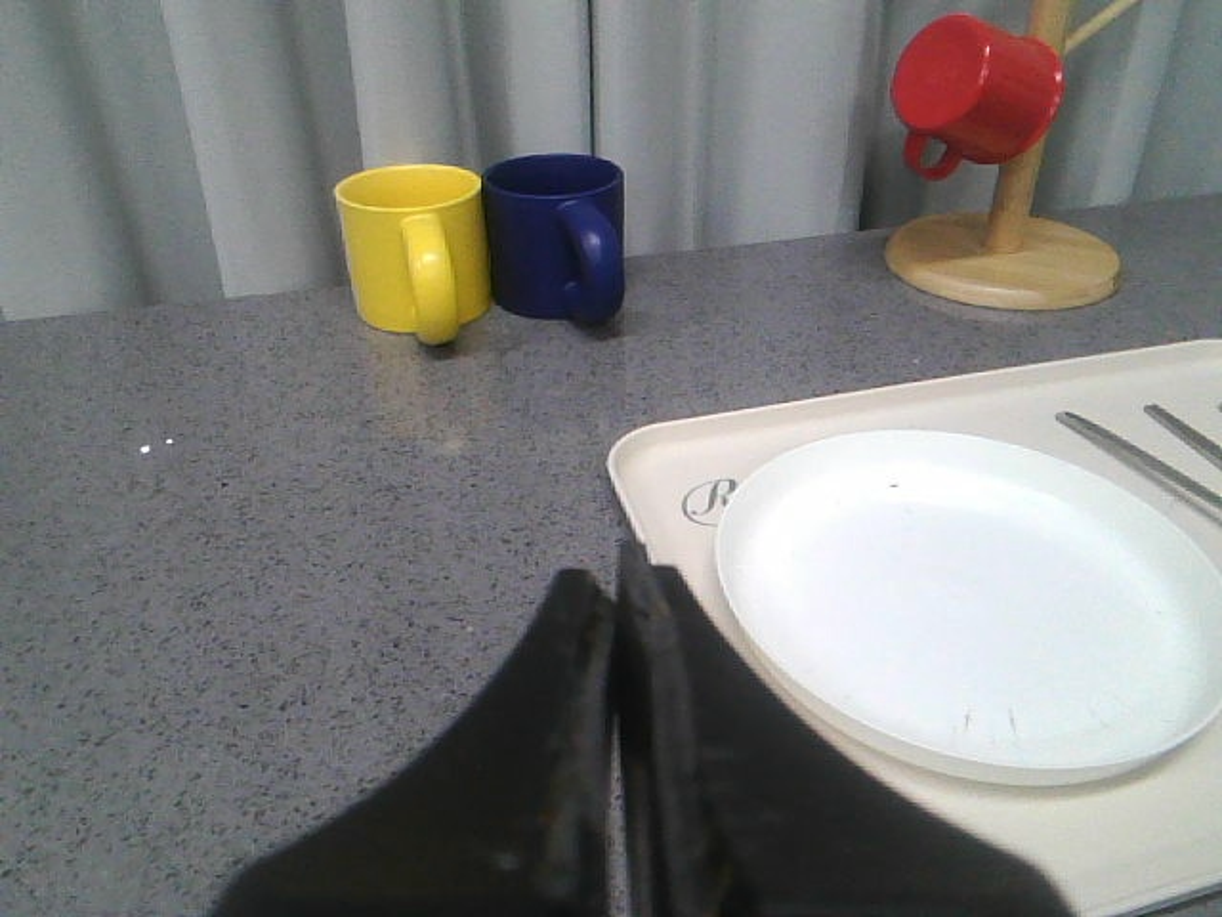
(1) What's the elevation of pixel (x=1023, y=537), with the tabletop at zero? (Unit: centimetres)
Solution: Its height is 0.0 centimetres.
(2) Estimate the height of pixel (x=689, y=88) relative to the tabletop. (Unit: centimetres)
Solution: It's 10.8 centimetres up.
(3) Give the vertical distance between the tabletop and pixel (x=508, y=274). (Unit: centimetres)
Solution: It's 2.7 centimetres up.
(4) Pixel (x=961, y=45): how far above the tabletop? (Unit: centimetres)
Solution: It's 15.3 centimetres up.
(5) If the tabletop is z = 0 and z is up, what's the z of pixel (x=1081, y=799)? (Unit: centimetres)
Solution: It's 0.0 centimetres up.
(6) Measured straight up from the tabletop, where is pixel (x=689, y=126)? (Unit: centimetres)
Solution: Its height is 8.2 centimetres.
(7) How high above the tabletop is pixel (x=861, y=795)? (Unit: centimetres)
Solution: It's 19.9 centimetres up.
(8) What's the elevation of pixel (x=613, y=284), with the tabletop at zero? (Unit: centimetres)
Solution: Its height is 4.1 centimetres.
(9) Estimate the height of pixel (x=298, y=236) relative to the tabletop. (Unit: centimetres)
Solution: Its height is 3.3 centimetres.
